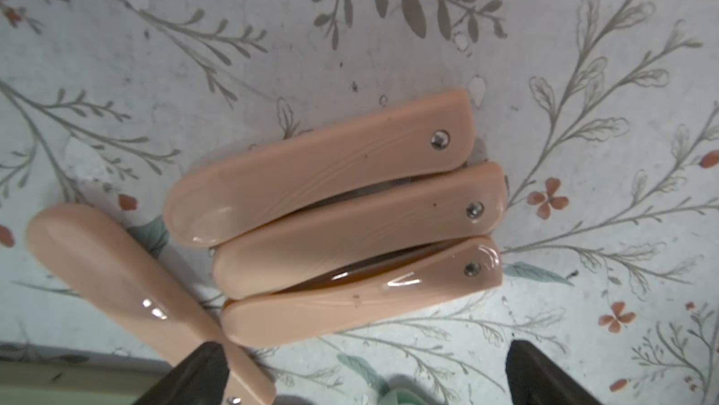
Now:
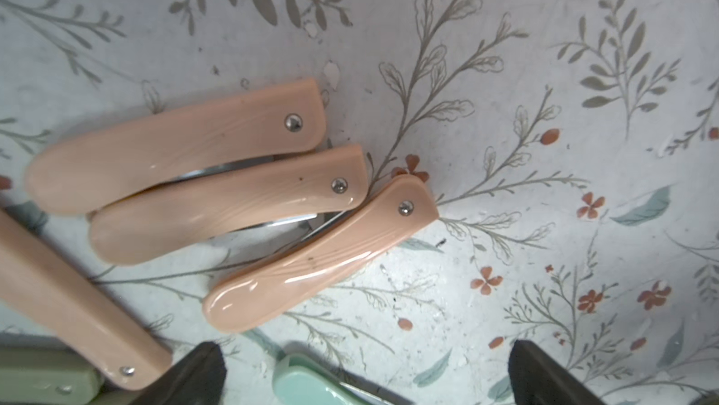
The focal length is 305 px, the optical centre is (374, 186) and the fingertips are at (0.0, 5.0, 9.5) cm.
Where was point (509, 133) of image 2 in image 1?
[665, 155]
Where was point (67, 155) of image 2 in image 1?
[206, 182]
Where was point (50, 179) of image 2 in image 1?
[185, 206]
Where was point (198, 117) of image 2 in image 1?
[340, 138]
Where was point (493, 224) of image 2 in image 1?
[633, 255]
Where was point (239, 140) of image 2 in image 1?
[381, 161]
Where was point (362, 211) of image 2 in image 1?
[490, 239]
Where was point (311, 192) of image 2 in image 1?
[444, 218]
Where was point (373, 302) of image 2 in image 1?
[489, 336]
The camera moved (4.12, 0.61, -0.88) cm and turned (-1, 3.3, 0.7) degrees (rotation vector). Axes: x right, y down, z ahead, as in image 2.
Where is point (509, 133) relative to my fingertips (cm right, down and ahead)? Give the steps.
In image 1: (665, 155)
Lens distortion: small
With the camera's turn undone = (665, 155) rotated by (1, -3.3, -0.7) degrees = (633, 148)
Shift in x = 633 - 509 = 124 px
Pixels from centre = 633 - 374 = 259 px
Depth = (focal length * move right - pixels from centre * move ahead) / shift = (305 * 4.12 - 259 * (-0.88)) / 124 = (1256.6 - (-227.92)) / 124 = 1484.52 / 124 = 12.0 cm
Right of the camera ~ 5.3 cm
Down from the camera ~ -1.9 cm
From the fingertips = (right, down, depth) - fingertips = (5.3, -1.9, 12.0) - (0.0, 5.0, 9.5) = (5.3, -6.9, 2.5) cm
If I closed now, would that point be between the fingertips? no
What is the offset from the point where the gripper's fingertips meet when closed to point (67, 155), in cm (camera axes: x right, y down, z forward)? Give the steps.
In image 1: (206, 182)
Lens distortion: small
With the camera's turn undone = (206, 182) rotated by (1, -3.3, -0.7) degrees = (182, 179)
Shift in x = 182 - 67 = 115 px
Pixels from centre = 182 - 374 = -192 px
Depth = (focal length * move right - pixels from centre * move ahead) / shift = (305 * 4.12 - (-192) * (-0.88)) / 115 = (1256.6 - 168.96) / 115 = 1087.64 / 115 = 9.5 cm
Right of the camera = (x - centre x) * depth / focal length = (67 - 374) * 9.5 / 305 = -9.6 cm
Down from the camera = (y - centre y) * depth / focal length = (155 - 186) * 9.5 / 305 = -1.0 cm
From the fingertips = (right, down, depth) - fingertips = (-9.6, -1.0, 9.5) - (0.0, 5.0, 9.5) = (-9.6, -6.0, 0.0) cm
If I closed now, would that point be between the fingertips? no
